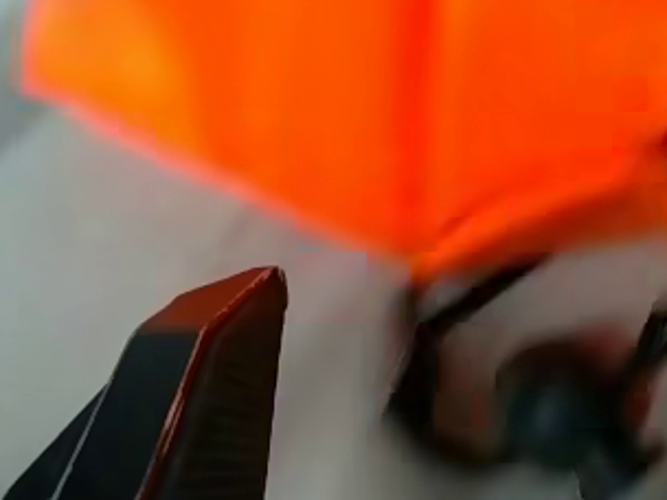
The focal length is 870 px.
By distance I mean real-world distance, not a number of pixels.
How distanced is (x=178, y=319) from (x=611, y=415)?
0.047m

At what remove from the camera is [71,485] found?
6.6 centimetres

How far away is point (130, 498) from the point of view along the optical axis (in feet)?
0.210

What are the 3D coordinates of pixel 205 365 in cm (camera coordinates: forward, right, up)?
(7.4, -1.0, -0.9)

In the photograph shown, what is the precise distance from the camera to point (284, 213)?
13.8 centimetres

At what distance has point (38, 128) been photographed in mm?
199

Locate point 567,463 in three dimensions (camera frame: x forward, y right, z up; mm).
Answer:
(94, 26, -23)

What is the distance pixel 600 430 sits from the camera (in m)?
0.092

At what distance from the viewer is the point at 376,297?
0.393ft

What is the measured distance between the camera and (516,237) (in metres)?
0.108

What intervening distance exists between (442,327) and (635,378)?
2.7 cm

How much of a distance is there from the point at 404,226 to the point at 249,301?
4.0cm

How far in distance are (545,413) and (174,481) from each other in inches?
1.81

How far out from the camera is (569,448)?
0.094 m

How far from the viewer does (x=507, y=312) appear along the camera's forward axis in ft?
0.353

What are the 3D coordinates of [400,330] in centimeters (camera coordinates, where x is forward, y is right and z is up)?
(11.5, 0.9, -1.0)

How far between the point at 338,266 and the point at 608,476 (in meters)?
0.050
